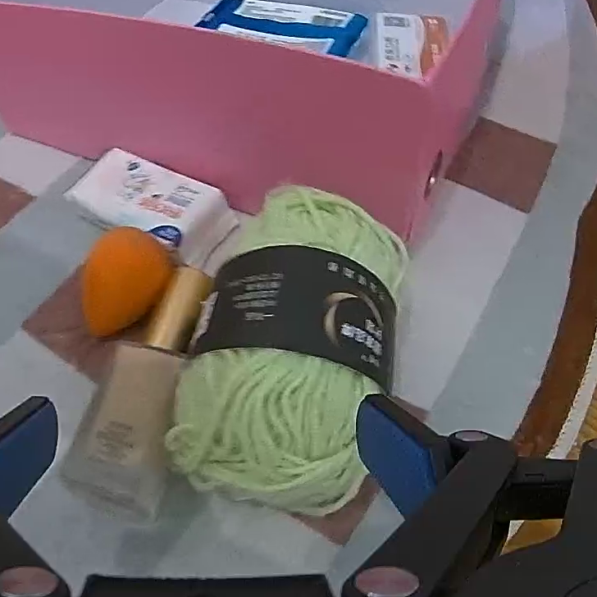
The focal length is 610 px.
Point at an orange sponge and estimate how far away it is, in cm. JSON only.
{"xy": [124, 292], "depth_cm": 27.2}
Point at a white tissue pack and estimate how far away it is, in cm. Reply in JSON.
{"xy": [144, 198], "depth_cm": 31.4}
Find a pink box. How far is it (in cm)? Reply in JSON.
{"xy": [214, 103], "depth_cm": 27.1}
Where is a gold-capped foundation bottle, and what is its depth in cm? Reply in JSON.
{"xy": [144, 407], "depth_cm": 22.5}
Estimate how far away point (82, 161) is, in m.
0.369
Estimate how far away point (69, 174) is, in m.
0.365
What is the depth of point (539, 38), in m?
0.342
